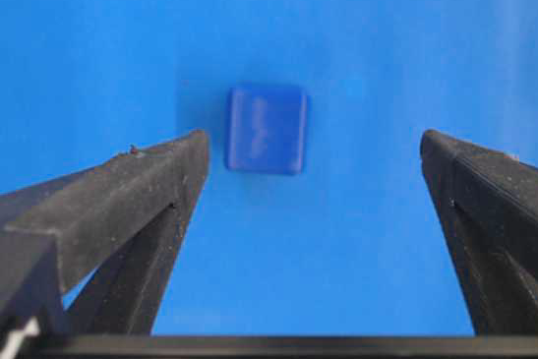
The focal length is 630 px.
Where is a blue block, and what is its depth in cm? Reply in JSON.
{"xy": [266, 128], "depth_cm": 29.6}
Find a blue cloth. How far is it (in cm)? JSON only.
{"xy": [393, 9], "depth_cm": 33.2}
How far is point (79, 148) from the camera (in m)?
0.332
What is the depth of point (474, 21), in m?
0.334
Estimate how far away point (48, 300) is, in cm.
9.0
